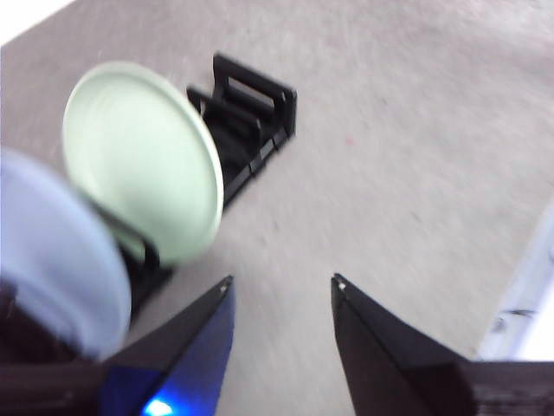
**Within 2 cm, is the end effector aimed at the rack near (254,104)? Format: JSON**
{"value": false}

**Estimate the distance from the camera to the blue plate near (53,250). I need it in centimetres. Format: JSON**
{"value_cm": 35.9}

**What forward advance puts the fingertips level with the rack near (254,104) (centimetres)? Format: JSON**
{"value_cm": 38.9}

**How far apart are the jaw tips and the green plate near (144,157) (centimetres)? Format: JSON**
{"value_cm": 31.1}

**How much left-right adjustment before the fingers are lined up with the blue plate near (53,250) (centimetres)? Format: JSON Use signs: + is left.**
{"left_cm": 20.9}

